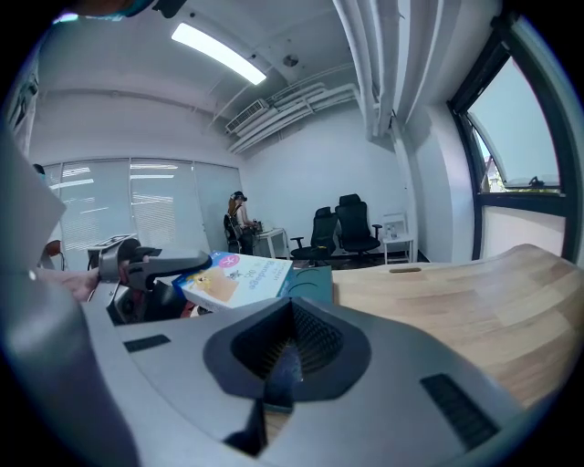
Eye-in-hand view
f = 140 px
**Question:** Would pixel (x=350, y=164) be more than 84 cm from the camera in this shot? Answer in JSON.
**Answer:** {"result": true}

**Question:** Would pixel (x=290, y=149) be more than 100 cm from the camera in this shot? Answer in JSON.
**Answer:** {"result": true}

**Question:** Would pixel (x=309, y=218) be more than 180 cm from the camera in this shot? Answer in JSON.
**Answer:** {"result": true}

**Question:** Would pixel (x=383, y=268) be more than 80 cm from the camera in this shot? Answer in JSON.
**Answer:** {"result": false}

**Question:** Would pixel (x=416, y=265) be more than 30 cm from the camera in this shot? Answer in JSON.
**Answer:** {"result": true}

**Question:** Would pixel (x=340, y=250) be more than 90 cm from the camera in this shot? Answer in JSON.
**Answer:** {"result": true}

